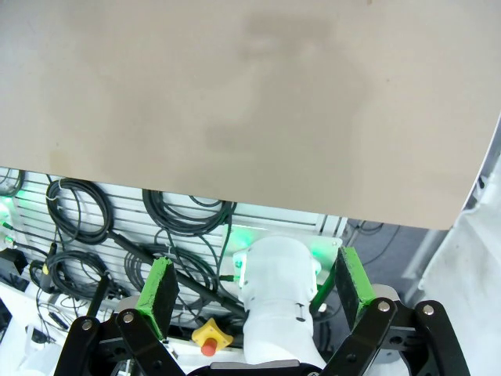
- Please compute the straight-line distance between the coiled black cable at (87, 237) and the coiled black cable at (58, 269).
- 19.4 centimetres.
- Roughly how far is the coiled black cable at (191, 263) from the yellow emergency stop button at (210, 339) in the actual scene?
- 22.0 centimetres.
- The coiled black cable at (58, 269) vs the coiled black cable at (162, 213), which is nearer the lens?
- The coiled black cable at (162, 213).
